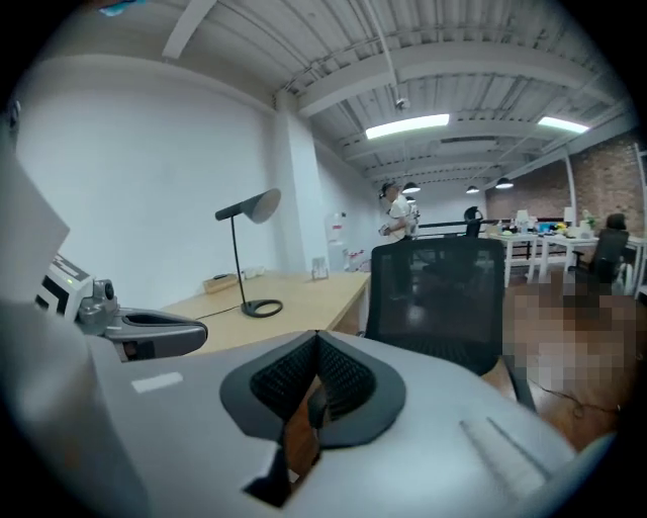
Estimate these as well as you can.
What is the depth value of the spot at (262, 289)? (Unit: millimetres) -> Somewhere near 910 mm.
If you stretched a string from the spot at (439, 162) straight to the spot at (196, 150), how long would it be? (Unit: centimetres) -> I'd say 511.6 cm.
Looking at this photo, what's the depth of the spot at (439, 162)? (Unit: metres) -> I'd say 3.181 m.
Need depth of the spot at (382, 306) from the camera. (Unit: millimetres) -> The spot at (382, 306) sits about 527 mm away.
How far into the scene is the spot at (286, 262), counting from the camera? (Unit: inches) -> 67.4 in, roughly.
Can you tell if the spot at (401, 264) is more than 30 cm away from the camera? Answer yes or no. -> Yes
